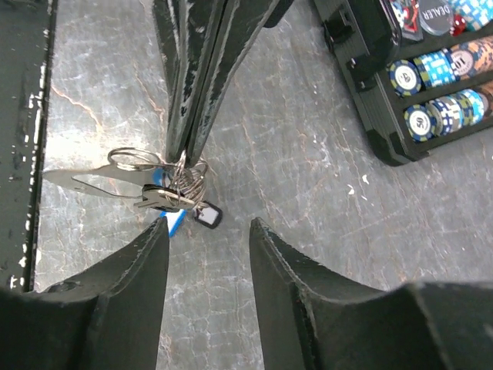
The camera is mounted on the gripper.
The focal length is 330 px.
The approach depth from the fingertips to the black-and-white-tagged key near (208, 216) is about 10.9 cm.
